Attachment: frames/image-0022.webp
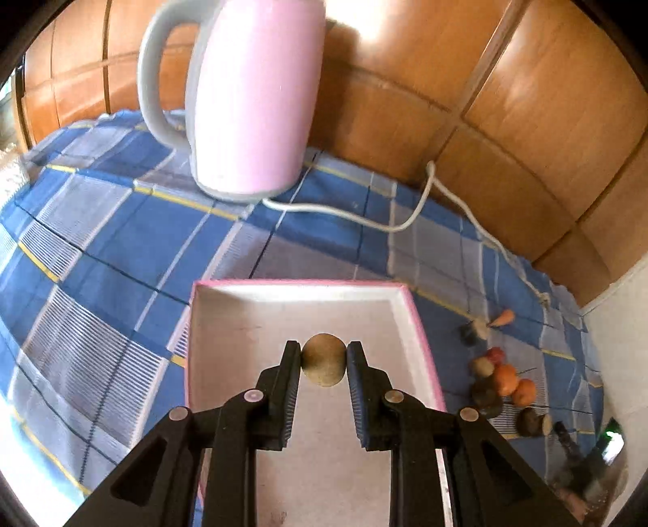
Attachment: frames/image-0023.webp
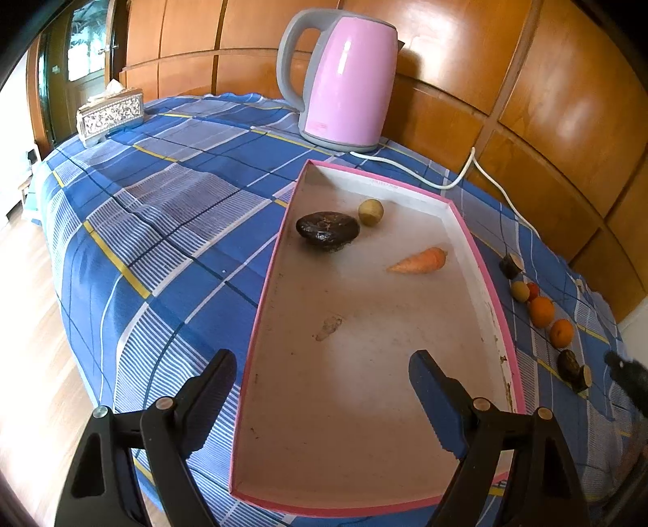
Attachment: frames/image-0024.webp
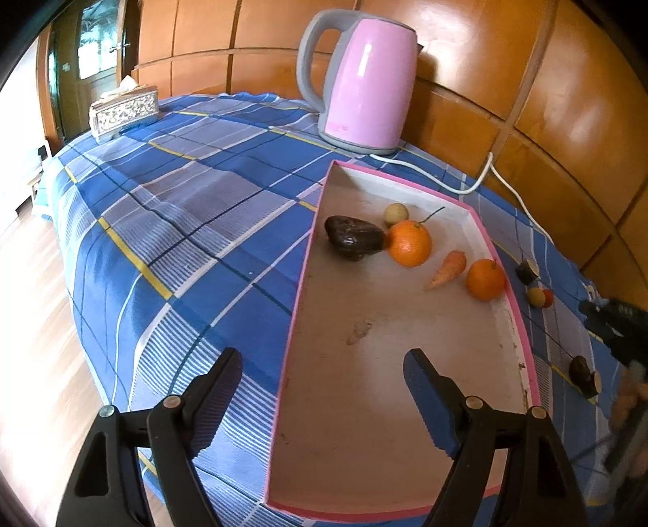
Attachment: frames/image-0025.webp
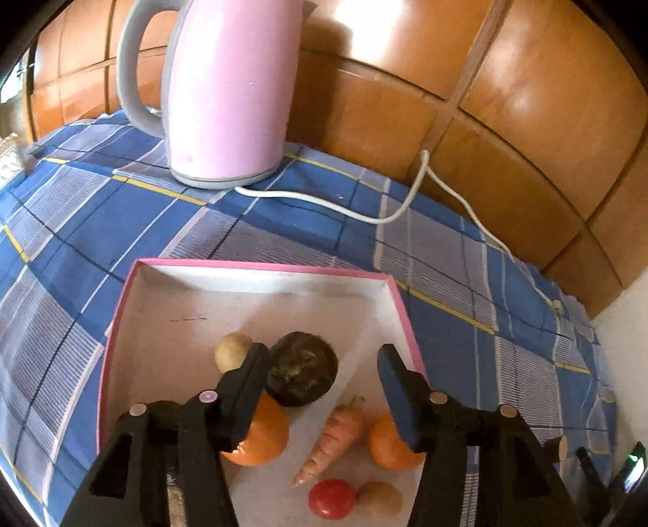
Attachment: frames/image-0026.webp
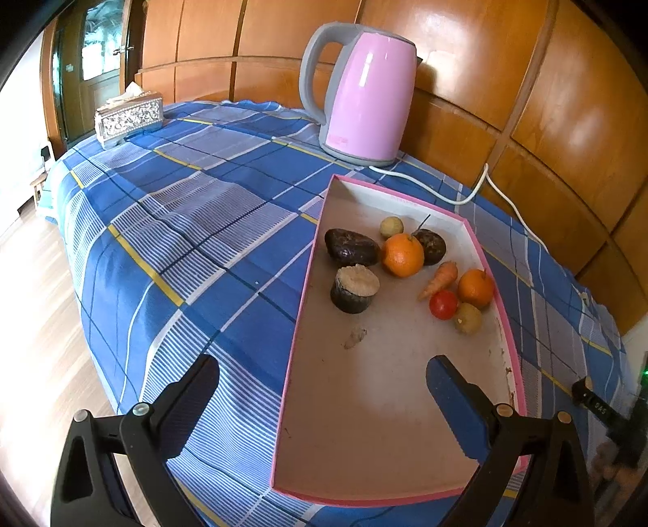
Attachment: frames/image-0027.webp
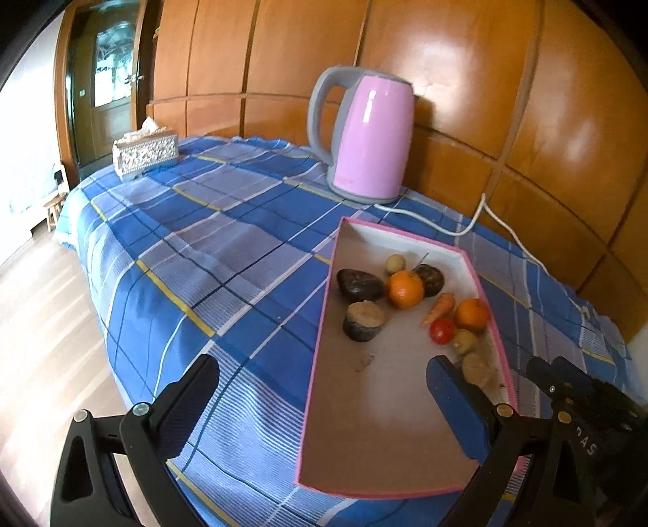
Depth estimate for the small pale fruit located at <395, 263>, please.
Roughly 28.4cm.
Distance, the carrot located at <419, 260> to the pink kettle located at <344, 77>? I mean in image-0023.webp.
Roughly 29.4cm.
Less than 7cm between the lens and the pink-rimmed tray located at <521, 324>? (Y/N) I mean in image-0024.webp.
N.
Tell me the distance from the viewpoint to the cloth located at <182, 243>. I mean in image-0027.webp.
Roughly 28.8cm.
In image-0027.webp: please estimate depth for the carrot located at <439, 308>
Roughly 25.0cm.
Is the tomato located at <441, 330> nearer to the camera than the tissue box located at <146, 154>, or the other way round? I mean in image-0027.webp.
The tomato.
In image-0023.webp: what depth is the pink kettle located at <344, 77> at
Roughly 27.3cm.
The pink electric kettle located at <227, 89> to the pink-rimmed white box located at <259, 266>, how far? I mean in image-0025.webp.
Roughly 16.8cm.
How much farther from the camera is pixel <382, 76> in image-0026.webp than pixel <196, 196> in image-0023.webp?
3.8cm.
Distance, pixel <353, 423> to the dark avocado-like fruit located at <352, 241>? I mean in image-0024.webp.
Roughly 12.6cm.
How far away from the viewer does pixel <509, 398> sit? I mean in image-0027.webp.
Roughly 16.6cm.
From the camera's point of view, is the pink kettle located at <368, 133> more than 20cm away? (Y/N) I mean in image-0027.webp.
Y.
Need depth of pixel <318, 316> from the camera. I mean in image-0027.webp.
Roughly 23.8cm.
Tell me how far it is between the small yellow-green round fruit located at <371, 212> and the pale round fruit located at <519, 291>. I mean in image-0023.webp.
Roughly 21.8cm.
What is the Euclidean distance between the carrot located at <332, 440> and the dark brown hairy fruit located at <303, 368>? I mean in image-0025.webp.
Roughly 4.6cm.
